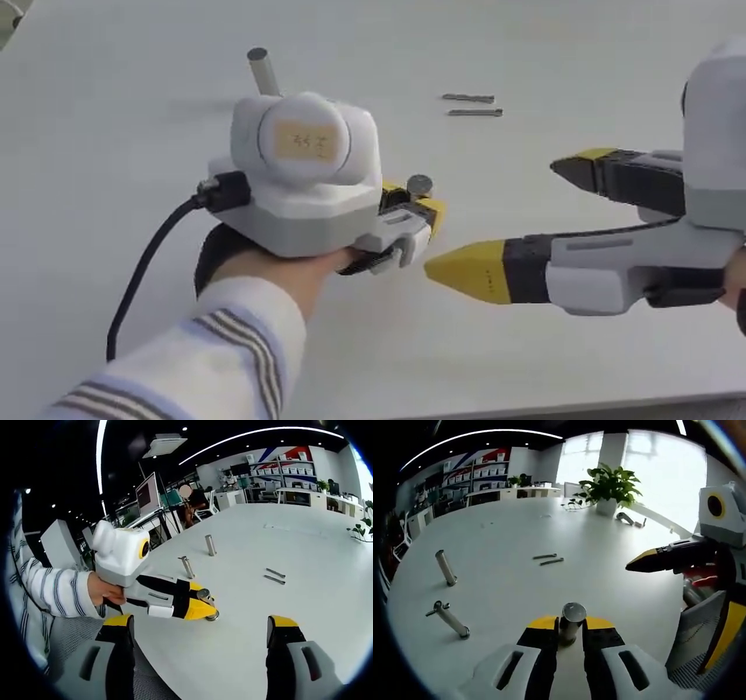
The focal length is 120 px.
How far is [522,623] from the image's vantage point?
13.7 cm

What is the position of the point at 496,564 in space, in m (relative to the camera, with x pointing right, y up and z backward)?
(-0.142, -0.004, -0.217)

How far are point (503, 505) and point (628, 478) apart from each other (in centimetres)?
79.3

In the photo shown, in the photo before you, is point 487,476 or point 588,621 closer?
point 588,621

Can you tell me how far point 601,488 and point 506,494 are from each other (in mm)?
2402

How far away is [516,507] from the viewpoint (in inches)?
23.54

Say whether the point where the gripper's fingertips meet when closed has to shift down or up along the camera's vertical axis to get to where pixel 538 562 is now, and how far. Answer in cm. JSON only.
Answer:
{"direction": "up", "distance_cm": 5.8}

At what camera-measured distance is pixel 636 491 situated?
0.558 m

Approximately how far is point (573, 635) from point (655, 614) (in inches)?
6.66

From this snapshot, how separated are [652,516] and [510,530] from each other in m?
2.305

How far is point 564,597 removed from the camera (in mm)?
183

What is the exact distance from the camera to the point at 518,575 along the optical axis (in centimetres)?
20.5

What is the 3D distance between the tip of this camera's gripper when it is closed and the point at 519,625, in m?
0.071

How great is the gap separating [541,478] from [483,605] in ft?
17.037

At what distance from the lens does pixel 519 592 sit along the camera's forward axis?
6.97 inches

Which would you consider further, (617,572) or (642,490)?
(642,490)

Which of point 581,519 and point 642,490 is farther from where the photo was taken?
point 642,490

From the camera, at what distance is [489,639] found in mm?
107

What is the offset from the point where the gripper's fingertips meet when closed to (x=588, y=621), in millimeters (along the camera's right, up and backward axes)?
(14, 10, 22)

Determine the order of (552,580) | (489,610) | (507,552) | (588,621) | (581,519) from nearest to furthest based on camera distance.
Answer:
1. (588,621)
2. (489,610)
3. (552,580)
4. (507,552)
5. (581,519)

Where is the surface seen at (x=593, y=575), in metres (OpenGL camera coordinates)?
(0.049, -0.026, -0.236)

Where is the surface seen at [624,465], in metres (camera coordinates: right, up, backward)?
(1.169, 2.004, -1.743)

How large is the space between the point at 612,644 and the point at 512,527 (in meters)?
0.411

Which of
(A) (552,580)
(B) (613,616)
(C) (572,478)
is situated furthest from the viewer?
(C) (572,478)

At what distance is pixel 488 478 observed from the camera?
3.094m

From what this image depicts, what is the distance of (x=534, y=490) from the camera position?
3.119 m

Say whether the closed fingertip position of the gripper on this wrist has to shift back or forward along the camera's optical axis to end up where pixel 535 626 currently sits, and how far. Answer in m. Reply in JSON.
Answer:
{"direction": "back", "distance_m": 0.033}
